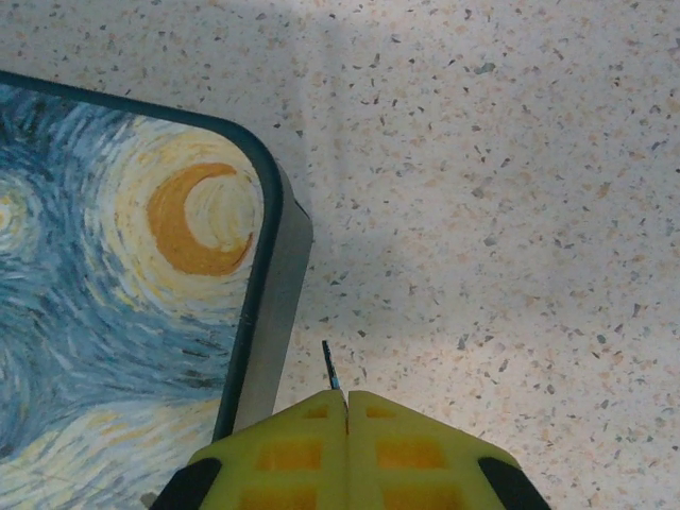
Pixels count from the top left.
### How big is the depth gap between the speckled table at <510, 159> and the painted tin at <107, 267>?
73 millimetres

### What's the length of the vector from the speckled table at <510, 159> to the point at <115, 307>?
130 millimetres

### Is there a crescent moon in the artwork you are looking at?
Yes, there is.

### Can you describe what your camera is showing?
Your yellow gripper fingers are over a pale speckled surface, with a thin dark object at their tips and a box with a swirling night-sky painting on its lid to the left.

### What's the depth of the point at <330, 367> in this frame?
140 millimetres

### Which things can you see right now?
A painted tin, a thin dark object, a speckled surface and yellow gripper fingers.

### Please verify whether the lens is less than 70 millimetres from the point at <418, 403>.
no

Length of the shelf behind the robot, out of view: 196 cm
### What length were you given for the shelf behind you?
The shelf's length was given as 196 cm.

